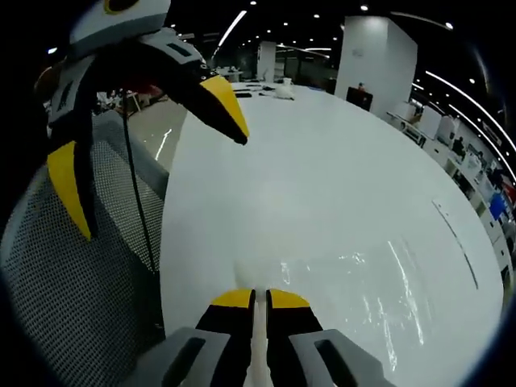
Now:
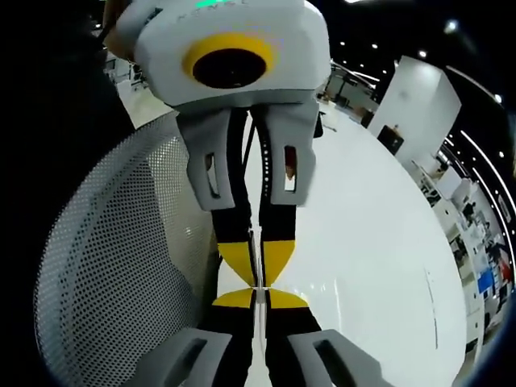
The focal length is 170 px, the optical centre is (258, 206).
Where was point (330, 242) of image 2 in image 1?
[299, 196]
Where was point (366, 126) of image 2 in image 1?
[332, 93]
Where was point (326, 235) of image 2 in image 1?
[292, 189]
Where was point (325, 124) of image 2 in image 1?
[278, 96]
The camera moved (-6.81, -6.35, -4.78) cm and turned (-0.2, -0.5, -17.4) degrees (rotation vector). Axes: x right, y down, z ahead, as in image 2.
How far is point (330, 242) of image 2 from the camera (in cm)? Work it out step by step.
Match in image 1: (299, 196)
Lens distortion: too large to triangulate
Estimated depth ≈ 29.3 cm
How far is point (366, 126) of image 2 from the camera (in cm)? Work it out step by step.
Match in image 1: (332, 93)
Lens distortion: too large to triangulate
Estimated depth ≈ 244.3 cm
